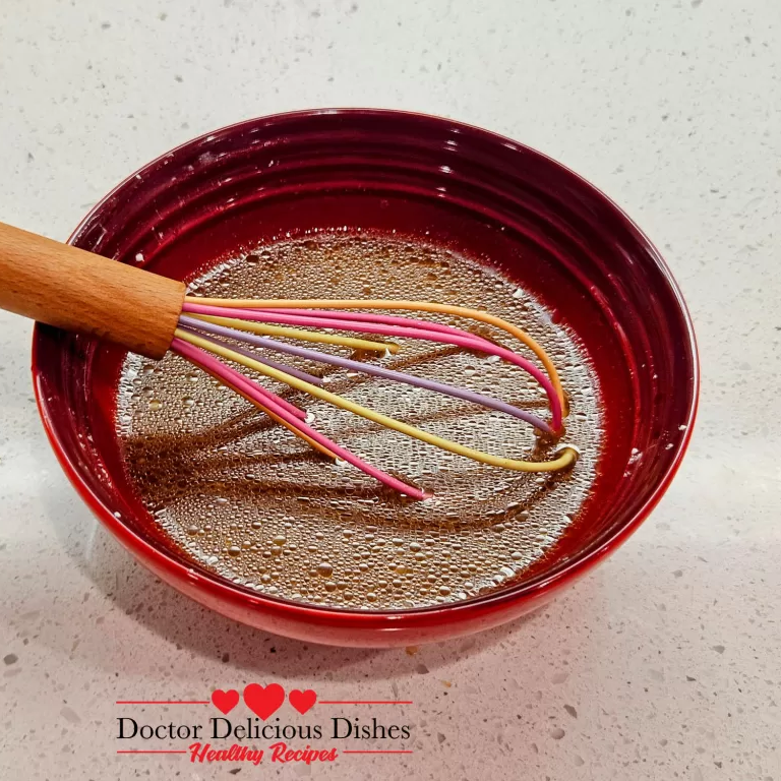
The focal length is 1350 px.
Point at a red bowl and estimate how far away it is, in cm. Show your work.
Position in the image: (392, 198)
Edge pixels: (38, 328), (694, 349)
Size in pixels = sqrt((694 - 38)^2 + (349 - 328)^2) = 656 px
Actual size ≈ 19.9 cm
Distance from the camera = focal length * actual size / size in pixels = 1350 * 19.9 / 656 = 41.0 cm
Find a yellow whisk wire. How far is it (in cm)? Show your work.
Position in the image: (372, 414)
Edge pixels: (178, 336), (565, 467)
Size in pixels = sqrt((565 - 178)^2 + (467 - 336)^2) = 409 px
Actual size ≈ 11.3 cm
Distance from the camera = focal length * actual size / size in pixels = 1350 * 11.3 / 409 = 37.3 cm
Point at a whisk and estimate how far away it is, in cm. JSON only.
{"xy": [166, 312], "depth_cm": 36.4}
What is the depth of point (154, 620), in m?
0.390
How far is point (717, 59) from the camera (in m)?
0.523
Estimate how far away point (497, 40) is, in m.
0.528
